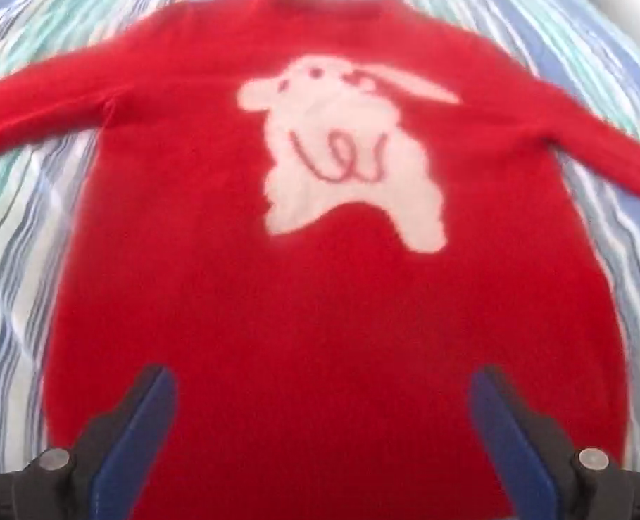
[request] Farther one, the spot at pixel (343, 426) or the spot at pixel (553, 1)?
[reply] the spot at pixel (553, 1)
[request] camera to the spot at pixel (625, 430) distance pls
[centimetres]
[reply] 21.0 cm
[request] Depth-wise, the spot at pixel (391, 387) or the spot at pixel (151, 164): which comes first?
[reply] the spot at pixel (391, 387)
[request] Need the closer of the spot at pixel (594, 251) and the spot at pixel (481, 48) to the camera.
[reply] the spot at pixel (594, 251)
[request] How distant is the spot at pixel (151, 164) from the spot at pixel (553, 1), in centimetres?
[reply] 72.1 cm
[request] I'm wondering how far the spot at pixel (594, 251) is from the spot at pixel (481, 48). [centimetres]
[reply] 25.5 cm
